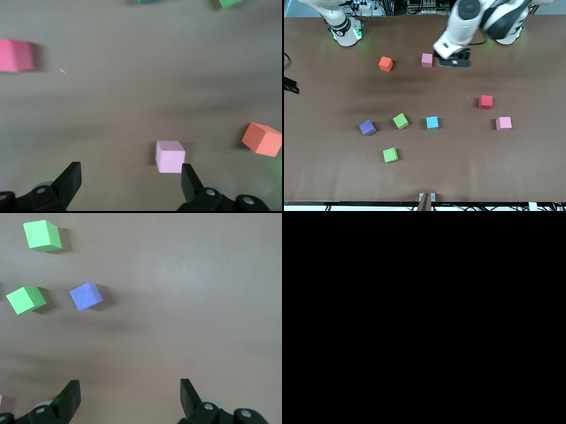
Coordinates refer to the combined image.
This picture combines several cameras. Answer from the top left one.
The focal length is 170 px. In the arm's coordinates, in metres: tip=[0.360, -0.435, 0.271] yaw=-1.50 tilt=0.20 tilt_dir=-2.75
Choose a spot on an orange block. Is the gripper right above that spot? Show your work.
Orange block: pixel (263, 138)
Spot straight below the gripper: (131, 102)
Offset right in the image ≈ 0.320 m
Offset up in the image ≈ -0.087 m
Image right, in the arm's axes = (cos(yaw), sin(yaw)) = (cos(-1.50), sin(-1.50)) = (0.071, -0.997)
Image up, in the arm's axes = (-sin(yaw), cos(yaw)) = (0.997, 0.071)
Move = offset right × image right + offset up × image up = 0.320 × (0.071, -0.997) + (-0.087) × (0.997, 0.071) = (-0.064, -0.325) m
Goal = tip + move = (0.360, -0.435) + (-0.064, -0.325) = (0.296, -0.760) m
Distance to move = √((-0.064)² + (-0.325)²) = 0.331 m
Lined up (within 0.02 m)? 0.331 ≥ 0.02, so no
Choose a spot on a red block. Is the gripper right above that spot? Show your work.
Red block: pixel (15, 54)
Spot straight below the gripper: (131, 102)
Offset right in the image ≈ -0.223 m
Offset up in the image ≈ 0.117 m
Image right, in the arm's axes = (cos(yaw), sin(yaw)) = (cos(-1.50), sin(-1.50)) = (0.071, -0.997)
Image up, in the arm's axes = (-sin(yaw), cos(yaw)) = (0.997, 0.071)
Move = offset right × image right + offset up × image up = -0.223 × (0.071, -0.997) + 0.117 × (0.997, 0.071) = (0.101, 0.231) m
Goal = tip + move = (0.360, -0.435) + (0.101, 0.231) = (0.461, -0.204) m
Distance to move = √(0.101² + 0.231²) = 0.252 m
Lined up (within 0.02 m)? 0.252 ≥ 0.02, so no
